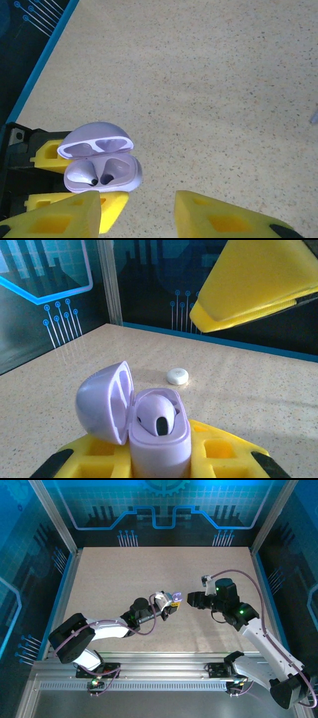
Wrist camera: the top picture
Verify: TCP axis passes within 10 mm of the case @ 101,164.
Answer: No.
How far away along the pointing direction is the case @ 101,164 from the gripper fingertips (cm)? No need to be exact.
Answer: 4 cm.
